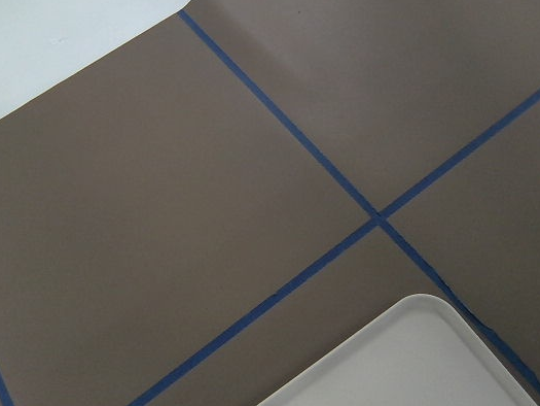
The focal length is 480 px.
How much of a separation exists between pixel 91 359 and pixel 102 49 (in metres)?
0.515

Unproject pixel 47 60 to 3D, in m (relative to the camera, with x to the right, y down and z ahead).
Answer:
(-0.364, -0.234, 0.772)

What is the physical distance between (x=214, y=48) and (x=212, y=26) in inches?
1.55

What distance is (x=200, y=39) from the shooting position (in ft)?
2.049

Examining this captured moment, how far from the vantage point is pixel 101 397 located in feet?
1.474

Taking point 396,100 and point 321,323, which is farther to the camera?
point 396,100

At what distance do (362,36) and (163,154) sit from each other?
29.0 cm

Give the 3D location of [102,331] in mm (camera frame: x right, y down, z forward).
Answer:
(-167, 128, 475)

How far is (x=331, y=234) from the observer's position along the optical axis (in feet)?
1.633

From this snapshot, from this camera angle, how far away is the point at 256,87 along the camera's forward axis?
1.919 feet

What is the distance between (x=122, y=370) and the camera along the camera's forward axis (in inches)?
18.01

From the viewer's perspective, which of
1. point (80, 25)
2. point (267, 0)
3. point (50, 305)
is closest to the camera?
point (50, 305)

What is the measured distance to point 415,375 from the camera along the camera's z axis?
0.433m

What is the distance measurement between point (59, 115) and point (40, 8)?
1.183 feet

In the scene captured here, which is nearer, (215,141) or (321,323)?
(321,323)

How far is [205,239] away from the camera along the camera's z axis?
19.96 inches

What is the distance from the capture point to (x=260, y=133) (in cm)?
55.7

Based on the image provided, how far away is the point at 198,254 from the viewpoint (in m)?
0.501

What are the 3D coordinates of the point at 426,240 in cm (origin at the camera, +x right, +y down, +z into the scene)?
(15.7, 3.8, 48.6)

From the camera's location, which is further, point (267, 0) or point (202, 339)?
point (267, 0)

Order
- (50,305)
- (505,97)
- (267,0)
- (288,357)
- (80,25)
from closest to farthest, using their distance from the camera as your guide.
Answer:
(288,357) → (50,305) → (505,97) → (267,0) → (80,25)

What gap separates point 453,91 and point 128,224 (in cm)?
40.0

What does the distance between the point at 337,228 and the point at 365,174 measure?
2.75 inches
